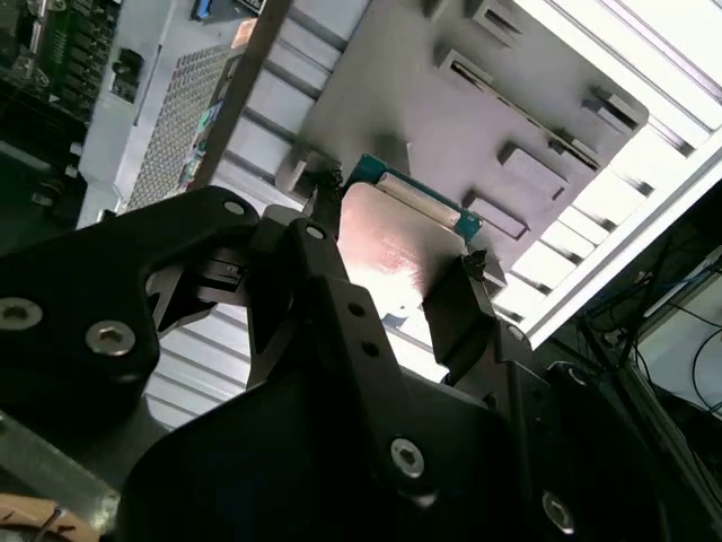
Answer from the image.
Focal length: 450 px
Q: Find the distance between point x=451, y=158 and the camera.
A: 35.5 centimetres
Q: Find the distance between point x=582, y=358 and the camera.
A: 128.0 centimetres
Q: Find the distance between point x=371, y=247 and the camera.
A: 14.2 centimetres
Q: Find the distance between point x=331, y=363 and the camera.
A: 7.7 centimetres
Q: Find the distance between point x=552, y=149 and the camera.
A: 34.7 centimetres
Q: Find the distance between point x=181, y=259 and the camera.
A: 8.8 centimetres
